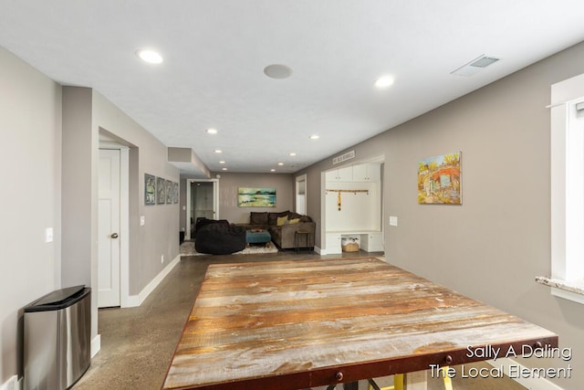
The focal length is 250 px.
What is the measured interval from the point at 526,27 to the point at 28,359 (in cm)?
371

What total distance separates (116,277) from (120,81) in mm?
2419

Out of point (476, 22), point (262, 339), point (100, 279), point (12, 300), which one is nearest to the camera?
point (262, 339)

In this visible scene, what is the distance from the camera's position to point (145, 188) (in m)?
3.55

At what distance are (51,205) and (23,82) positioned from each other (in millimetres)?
898

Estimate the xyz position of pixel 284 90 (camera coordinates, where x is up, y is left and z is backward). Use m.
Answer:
(0.93, 0.07, -2.28)

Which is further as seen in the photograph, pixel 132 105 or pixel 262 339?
pixel 132 105

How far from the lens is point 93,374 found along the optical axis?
204 cm

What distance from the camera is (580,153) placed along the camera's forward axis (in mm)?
1666

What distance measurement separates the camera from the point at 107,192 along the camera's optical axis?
3.21 m

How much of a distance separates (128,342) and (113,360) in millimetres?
286

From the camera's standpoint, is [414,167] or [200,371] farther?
[414,167]

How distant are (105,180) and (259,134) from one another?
6.88 ft

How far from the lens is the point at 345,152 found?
494 centimetres

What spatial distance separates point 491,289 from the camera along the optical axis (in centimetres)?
214

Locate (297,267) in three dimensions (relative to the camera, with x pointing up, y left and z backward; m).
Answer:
(-0.50, -0.04, -1.75)

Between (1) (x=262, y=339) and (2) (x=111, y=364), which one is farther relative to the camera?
(2) (x=111, y=364)

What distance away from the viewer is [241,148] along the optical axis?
191 inches

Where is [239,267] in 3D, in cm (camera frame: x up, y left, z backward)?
(-50, 36, -176)

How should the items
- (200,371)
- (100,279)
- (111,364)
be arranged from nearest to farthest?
(200,371), (111,364), (100,279)

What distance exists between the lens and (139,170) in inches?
130

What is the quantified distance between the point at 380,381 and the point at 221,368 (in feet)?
6.13

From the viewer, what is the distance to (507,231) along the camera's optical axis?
2.03m
